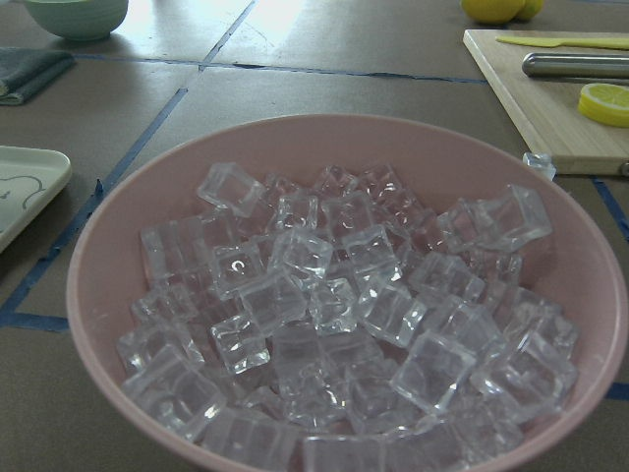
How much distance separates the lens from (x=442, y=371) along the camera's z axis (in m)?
0.172

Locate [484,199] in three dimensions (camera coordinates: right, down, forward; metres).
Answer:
(0.090, -0.021, 0.242)

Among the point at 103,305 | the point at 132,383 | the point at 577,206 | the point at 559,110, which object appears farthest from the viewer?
the point at 559,110

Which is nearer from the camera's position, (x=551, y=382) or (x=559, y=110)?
(x=551, y=382)

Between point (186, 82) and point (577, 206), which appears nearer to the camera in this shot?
point (577, 206)

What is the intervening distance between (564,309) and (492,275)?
38 millimetres

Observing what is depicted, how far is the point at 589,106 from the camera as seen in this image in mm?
424

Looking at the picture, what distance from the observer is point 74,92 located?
19.44 inches

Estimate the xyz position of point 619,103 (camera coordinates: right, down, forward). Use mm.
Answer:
(278, -123, 415)

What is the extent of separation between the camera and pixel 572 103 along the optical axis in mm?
450

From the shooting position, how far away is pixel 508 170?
0.230 meters

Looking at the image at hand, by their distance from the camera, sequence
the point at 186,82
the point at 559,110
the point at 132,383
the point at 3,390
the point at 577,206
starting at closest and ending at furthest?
the point at 132,383 → the point at 577,206 → the point at 3,390 → the point at 559,110 → the point at 186,82

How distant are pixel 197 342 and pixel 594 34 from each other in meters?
0.663

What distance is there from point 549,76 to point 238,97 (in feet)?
1.106

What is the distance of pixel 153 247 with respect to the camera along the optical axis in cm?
20.6

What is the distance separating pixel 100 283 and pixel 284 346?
7.8cm

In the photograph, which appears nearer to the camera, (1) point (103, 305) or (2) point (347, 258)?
(1) point (103, 305)

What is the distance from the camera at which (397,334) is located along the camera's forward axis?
199mm

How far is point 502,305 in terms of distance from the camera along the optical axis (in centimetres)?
19.8

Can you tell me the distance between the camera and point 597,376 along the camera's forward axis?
0.142 metres

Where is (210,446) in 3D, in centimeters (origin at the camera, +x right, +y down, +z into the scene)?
(-3.2, 6.3, 13.9)

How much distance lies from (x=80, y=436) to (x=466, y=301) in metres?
0.188

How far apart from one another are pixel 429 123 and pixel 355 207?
0.240 m
